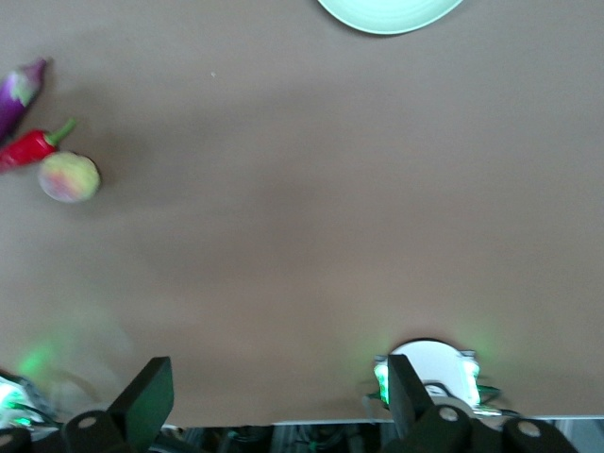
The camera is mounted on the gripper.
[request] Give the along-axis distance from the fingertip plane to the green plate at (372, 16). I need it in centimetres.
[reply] 30.2
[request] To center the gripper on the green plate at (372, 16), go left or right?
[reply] right
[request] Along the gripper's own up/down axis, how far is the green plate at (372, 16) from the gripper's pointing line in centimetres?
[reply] up by 27.9
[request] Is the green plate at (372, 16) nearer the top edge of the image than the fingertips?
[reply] yes
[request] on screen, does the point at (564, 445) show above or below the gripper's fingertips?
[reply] below
